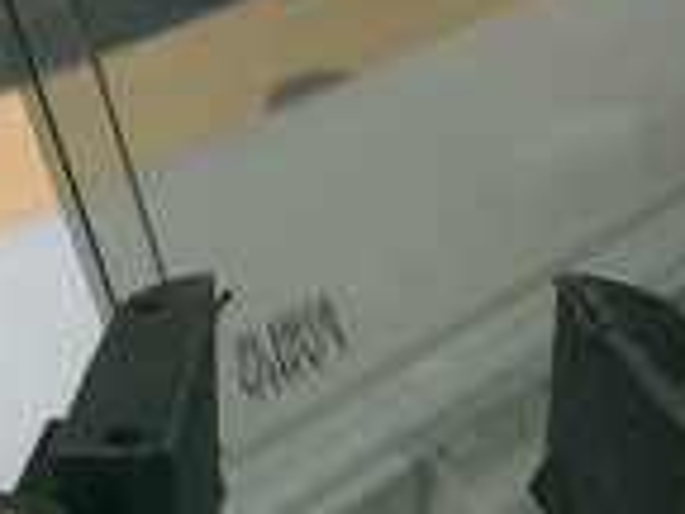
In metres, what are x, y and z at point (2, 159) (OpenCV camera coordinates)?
(-0.127, -0.036, 0.379)

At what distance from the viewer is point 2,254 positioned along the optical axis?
31.2 centimetres

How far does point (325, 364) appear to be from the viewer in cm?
22.3

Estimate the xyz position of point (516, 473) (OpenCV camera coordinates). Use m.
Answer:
(0.041, 0.051, 0.245)

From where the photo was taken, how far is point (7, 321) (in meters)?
0.292

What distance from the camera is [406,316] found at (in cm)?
23.4

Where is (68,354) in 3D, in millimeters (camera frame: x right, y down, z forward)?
(-77, 27, 285)

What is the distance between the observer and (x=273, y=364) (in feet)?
0.706

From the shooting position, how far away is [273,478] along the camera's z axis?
0.213 metres

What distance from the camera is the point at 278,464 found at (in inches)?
8.50

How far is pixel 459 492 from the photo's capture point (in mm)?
209

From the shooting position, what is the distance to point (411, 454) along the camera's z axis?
8.55 inches
